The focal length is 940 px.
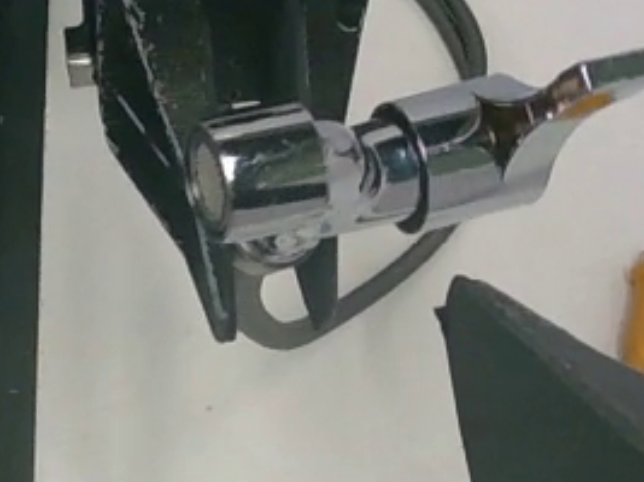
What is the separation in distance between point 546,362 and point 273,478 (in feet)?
1.47

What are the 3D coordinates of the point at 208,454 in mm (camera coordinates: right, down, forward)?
(-65, 120, 536)

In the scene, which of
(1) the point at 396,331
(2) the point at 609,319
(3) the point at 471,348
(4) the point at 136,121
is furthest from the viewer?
(2) the point at 609,319

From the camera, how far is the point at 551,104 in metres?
0.18

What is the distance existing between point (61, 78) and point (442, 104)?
46.7 centimetres

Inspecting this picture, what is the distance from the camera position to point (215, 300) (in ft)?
0.78

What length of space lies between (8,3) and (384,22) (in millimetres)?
273

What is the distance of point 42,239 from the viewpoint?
0.56m

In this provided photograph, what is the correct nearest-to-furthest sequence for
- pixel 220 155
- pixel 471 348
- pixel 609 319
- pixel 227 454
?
pixel 471 348
pixel 220 155
pixel 227 454
pixel 609 319

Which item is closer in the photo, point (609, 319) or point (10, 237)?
point (10, 237)

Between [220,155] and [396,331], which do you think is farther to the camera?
[396,331]

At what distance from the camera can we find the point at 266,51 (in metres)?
0.26

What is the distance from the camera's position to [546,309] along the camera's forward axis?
2.085 feet

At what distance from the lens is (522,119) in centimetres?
18.9

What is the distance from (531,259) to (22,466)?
1.158 ft

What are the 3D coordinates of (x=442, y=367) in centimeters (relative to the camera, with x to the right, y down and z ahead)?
(7.3, 7.8, 59.7)

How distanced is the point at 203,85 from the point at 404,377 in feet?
1.28

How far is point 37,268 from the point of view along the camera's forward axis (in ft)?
1.82

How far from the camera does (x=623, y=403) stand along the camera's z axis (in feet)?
0.33

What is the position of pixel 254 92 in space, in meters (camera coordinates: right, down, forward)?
(-0.020, -0.044, 0.277)

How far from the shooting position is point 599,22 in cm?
76.0

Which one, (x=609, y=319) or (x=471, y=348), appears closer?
(x=471, y=348)

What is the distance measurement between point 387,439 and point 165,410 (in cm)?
13.2
